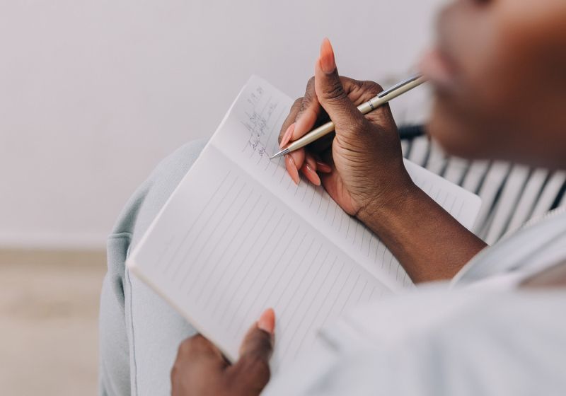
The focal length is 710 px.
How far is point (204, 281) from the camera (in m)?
0.473
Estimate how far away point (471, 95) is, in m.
0.435
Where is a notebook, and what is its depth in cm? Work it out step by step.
Location: (268, 237)
Opposite edges: (146, 232), (469, 226)
Size in pixels = √((469 − 146)² + (232 − 226)²) = 323 px
Physical size ≈ 23.2 cm
Depth = focal length × physical size ÷ size in pixels = 710 × 23.2 ÷ 323 = 51.0 cm
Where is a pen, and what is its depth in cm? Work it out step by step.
Location: (361, 108)
Opposite edges: (271, 159), (424, 77)
Size in pixels = √((424 − 271)² + (159 − 77)²) = 174 px
Physical size ≈ 13.9 cm
Depth = focal length × physical size ÷ size in pixels = 710 × 13.9 ÷ 174 = 56.7 cm
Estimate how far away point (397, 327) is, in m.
0.373
